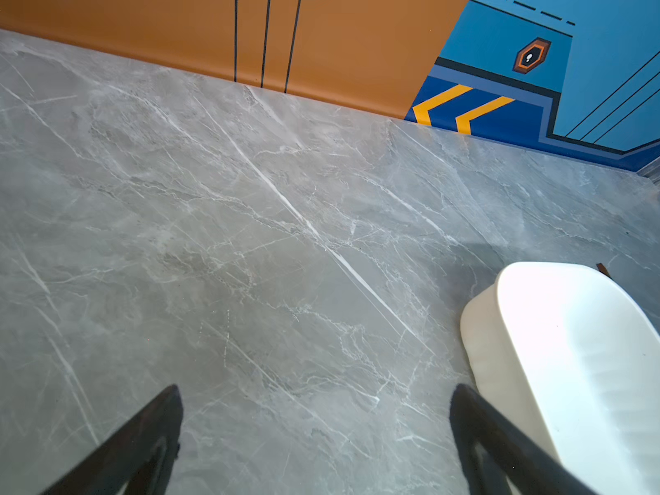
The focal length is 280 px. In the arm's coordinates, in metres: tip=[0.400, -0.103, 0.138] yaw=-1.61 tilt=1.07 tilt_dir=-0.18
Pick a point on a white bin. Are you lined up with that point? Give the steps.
White bin: pixel (577, 370)
Where the gripper would land if it went straight down: (272, 424)
Gap right in the image ≈ 0.306 m
Gap up in the image ≈ 0.046 m
Image right, in the arm's axes = (cos(yaw), sin(yaw)) = (cos(-1.61), sin(-1.61)) = (-0.039, -0.999)
Image up, in the arm's axes = (-sin(yaw), cos(yaw)) = (0.999, -0.039)
Move = gap right · image right + gap up · image up = 0.306 · (-0.039, -0.999) + 0.046 · (0.999, -0.039) = (0.034, -0.307) m
New position = tip + move = (0.400, -0.103) + (0.034, -0.307) = (0.434, -0.410) m
Distance to move = √(0.034² + (-0.307)²) = 0.309 m
Lined up (within 0.02 m)? 0.309 ≥ 0.02, so no
